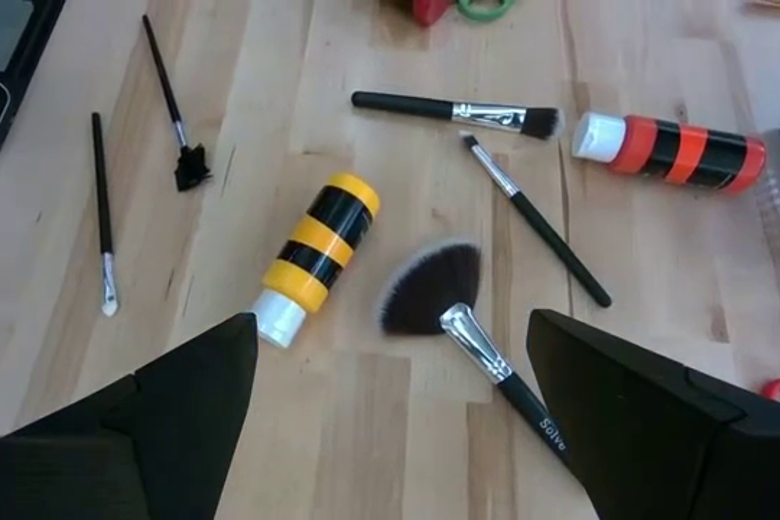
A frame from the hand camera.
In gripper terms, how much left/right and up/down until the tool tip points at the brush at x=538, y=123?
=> In the wrist camera view, aligning the jaws with the brush at x=538, y=123 takes a move of 10.1cm right and 3.0cm up.
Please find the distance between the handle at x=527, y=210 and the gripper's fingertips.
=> Straight-line range from the fingertips to the handle at x=527, y=210: 20.0cm.
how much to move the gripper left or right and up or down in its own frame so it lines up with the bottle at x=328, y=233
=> The sideways and vertical offset from the gripper's axis to the bottle at x=328, y=233 is 2.8cm left and 2.0cm down.
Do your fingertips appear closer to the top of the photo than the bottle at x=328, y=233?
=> No.
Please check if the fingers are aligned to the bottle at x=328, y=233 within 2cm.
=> No
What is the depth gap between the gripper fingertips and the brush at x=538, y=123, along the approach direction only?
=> Only counting the approach direction, the brush at x=538, y=123 is forward of the fingertip plane by 21.3cm.
